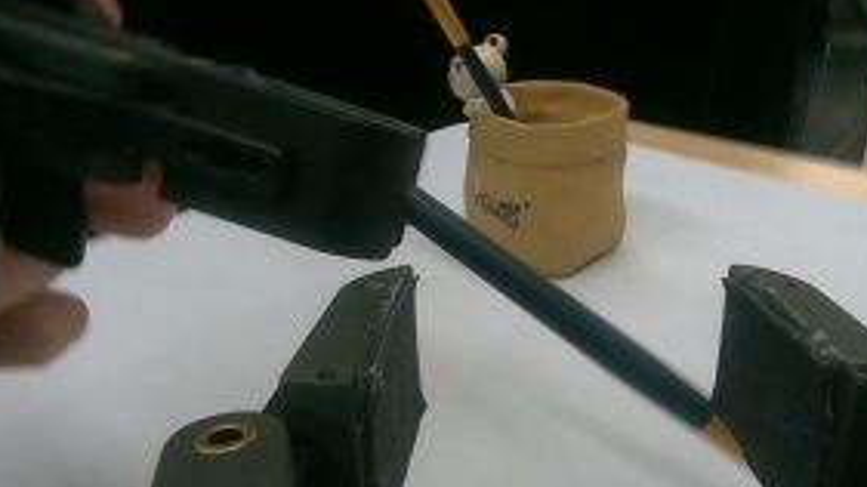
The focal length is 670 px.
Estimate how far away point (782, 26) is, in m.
1.30
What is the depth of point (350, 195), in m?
0.11
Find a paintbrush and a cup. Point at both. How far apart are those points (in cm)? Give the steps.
Paintbrush: pixel (467, 57), depth ~ 29.2 cm
Cup: pixel (544, 161), depth ~ 29.9 cm
Gap in the image plane ~ 5.6 cm
Depth gap = 29.9 - 29.2 = 0.7 cm
Distance = sqrt(gap in the image plane**2 + depth gap**2) = sqrt(5.6**2 + 0.7**2) = 5.6 cm
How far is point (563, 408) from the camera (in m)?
0.25
